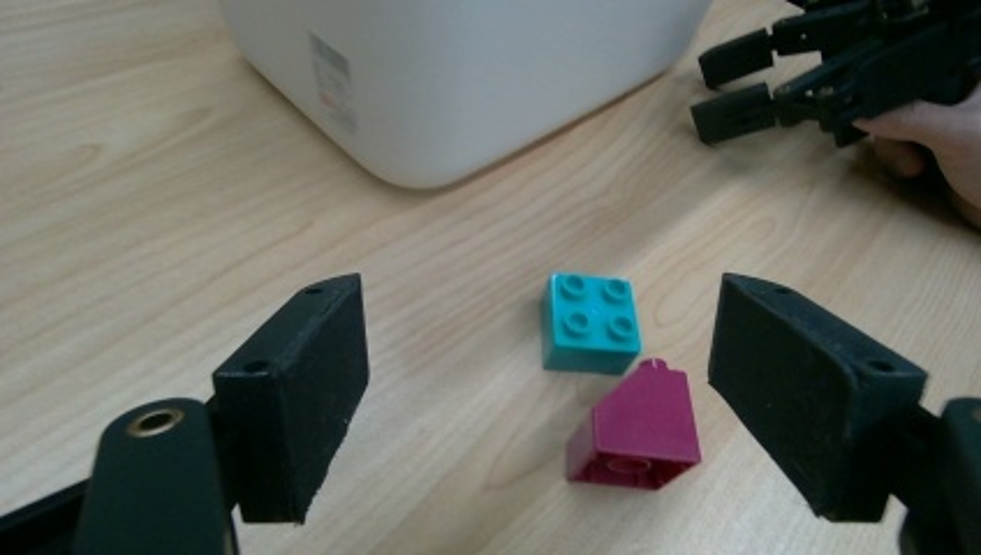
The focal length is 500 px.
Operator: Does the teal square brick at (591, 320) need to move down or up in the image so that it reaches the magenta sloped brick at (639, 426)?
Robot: down
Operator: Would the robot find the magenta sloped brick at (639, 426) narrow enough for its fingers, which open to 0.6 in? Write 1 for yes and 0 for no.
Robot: 0
